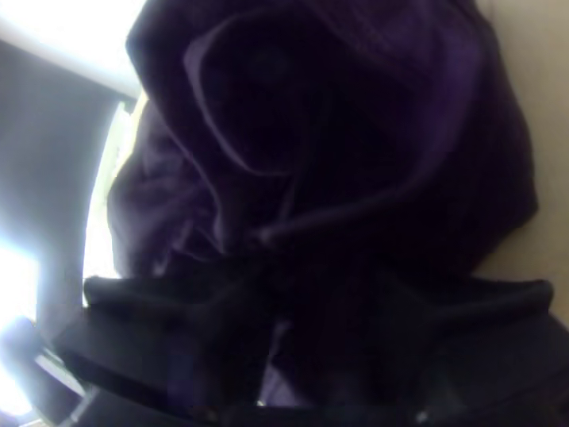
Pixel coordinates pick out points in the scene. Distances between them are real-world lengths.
Prompt: Please give distance of the point at [505, 54] from the point at [513, 77].
Response: 0.9 cm

Prompt: Tell me the distance from the viewpoint to the point at [540, 128].
Response: 5.7 cm

Prompt: How far apart, point to point, are the point at [541, 217] and the point at [552, 153]?
Response: 2.2 cm

Prompt: Is the gap between the camera and the point at [541, 217] smaller than 10 cm?
Response: Yes

Prompt: Are the camera and the point at [96, 136] less than 59 cm apart?
Response: No

Prompt: Give the depth of the point at [513, 77] relative to the camera.
Response: 6.2 cm

